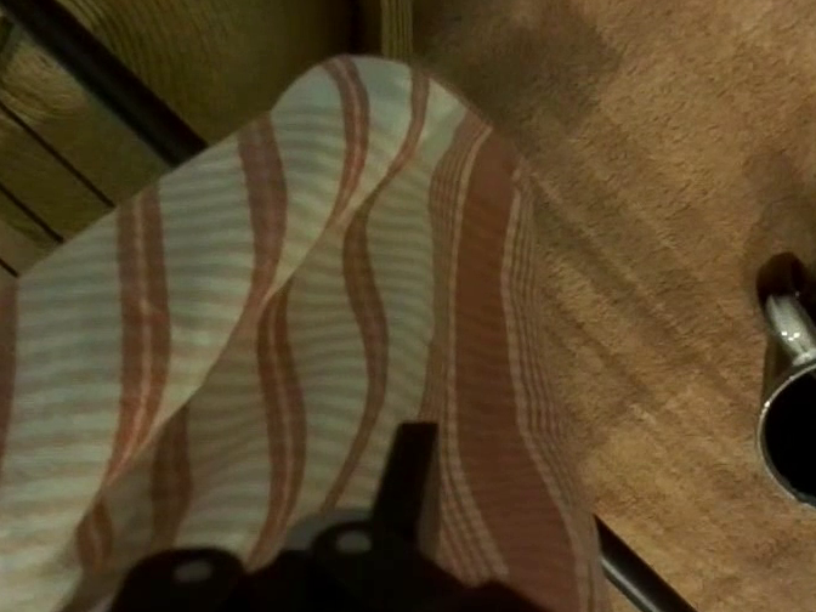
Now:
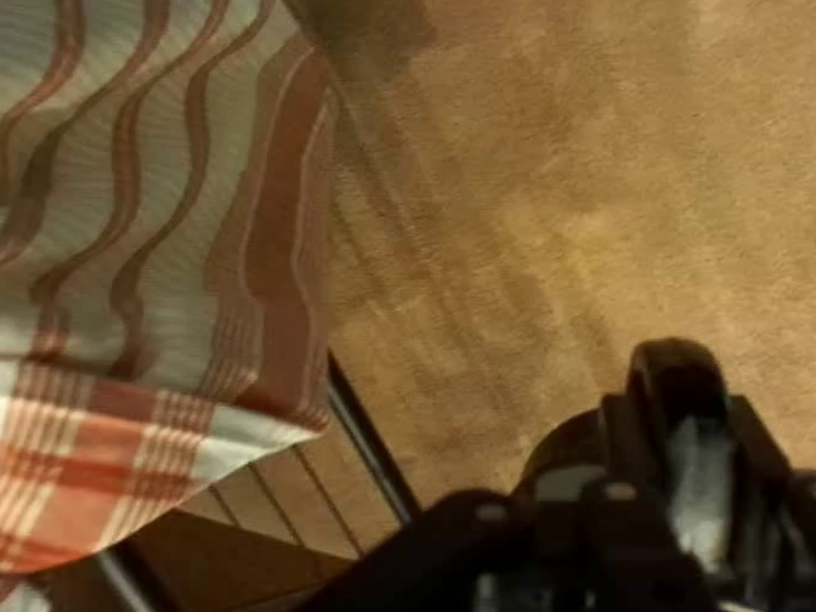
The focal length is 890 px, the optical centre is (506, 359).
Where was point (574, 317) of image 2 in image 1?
out of view
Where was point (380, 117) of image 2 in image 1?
[583, 185]
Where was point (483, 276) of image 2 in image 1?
[769, 340]
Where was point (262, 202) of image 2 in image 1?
[466, 375]
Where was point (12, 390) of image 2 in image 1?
out of view
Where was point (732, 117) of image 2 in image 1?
out of view
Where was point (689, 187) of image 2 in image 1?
out of view
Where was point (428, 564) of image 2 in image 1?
on the gripper
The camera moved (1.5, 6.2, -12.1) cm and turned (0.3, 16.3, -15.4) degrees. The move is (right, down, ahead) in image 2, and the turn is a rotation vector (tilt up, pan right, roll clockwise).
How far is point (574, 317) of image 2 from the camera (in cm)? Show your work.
Match in image 1: out of view, so can't triangulate
Depth by eye ≈ 55.2 cm
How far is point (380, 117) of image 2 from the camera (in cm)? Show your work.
Match in image 1: (583, 185)
Lens distortion: small
With the camera's turn undone = (583, 185) rotated by (-0.3, -16.3, 15.4) degrees = (374, 181)
Disparity in y = 181 − 117 = 64 px
Pixels from centre = 181 − 359 = -178 px
Depth = (focal length × move down − pixels from centre × move ahead) ÷ disparity = (890 × 6.2 − (-178) × (-12.1)) ÷ 64 = (5518 − 2153.8) ÷ 64 = 3364.2 ÷ 64 = 52.6 cm
